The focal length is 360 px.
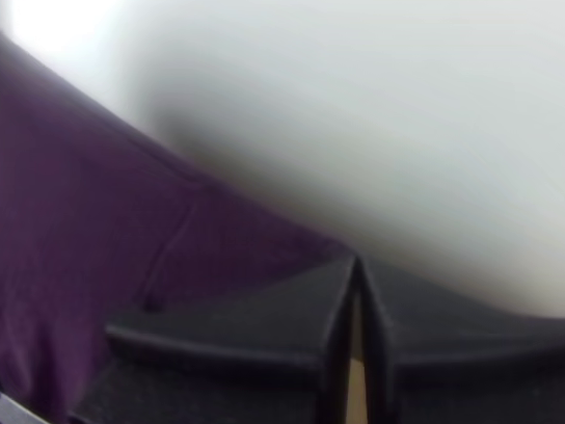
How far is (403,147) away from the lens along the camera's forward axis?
8.90 inches

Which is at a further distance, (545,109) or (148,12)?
(148,12)

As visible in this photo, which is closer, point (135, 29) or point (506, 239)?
point (506, 239)

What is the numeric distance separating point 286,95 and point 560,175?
20.2 cm

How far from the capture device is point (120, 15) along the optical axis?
33.2 centimetres

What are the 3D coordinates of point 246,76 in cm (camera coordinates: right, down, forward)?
(-3.2, -10.7, 27.1)

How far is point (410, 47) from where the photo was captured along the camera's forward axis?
19.1cm

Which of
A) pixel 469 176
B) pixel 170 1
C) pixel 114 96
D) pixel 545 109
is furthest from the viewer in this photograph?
pixel 114 96

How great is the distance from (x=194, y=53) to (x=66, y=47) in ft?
1.07

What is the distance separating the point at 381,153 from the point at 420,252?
84 mm

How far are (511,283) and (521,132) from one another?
0.12m

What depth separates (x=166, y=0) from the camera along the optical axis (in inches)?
11.19

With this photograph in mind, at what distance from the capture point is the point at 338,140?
0.25 meters

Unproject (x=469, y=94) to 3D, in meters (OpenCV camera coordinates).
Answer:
(0.111, -0.070, 0.184)

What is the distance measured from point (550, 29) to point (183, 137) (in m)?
0.33

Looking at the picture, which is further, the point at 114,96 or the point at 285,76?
the point at 114,96

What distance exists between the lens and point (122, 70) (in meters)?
0.37

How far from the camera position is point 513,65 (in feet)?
0.53

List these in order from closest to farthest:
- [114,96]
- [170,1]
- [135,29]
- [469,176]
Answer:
1. [469,176]
2. [170,1]
3. [135,29]
4. [114,96]

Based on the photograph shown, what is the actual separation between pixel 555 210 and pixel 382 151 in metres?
0.13

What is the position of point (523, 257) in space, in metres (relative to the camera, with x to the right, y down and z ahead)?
(0.170, 0.037, 0.212)

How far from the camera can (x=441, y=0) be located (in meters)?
0.17

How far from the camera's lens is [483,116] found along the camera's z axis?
186mm
